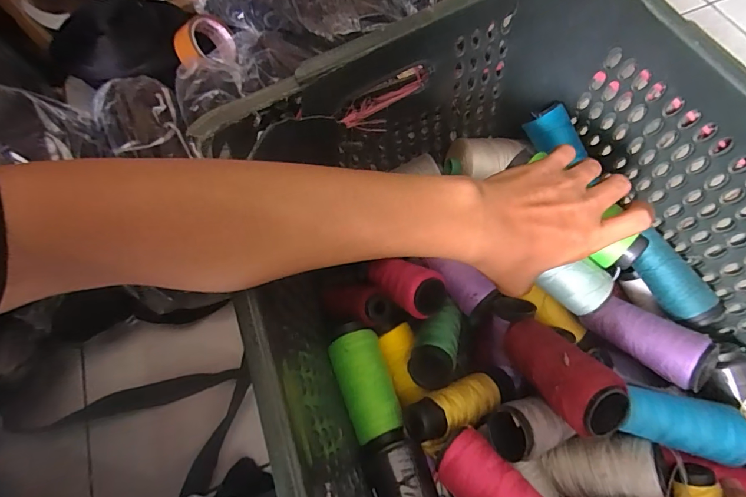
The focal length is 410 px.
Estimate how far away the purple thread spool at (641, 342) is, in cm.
38.3
